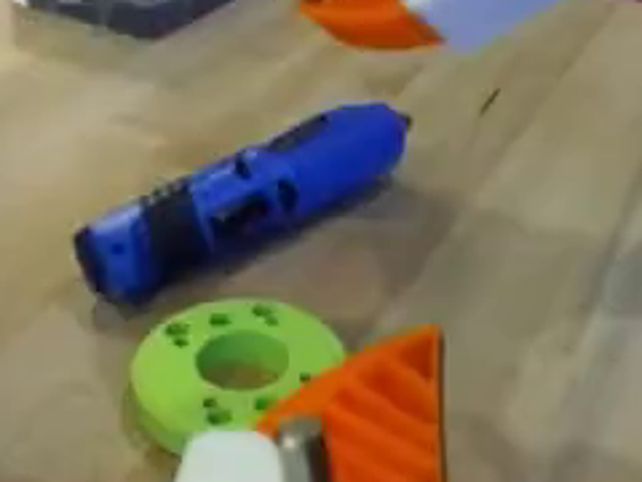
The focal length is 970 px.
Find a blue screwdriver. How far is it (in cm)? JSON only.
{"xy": [220, 210], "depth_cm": 46.2}
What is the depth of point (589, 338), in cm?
46.7
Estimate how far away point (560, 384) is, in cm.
43.9
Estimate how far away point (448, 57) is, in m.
0.72
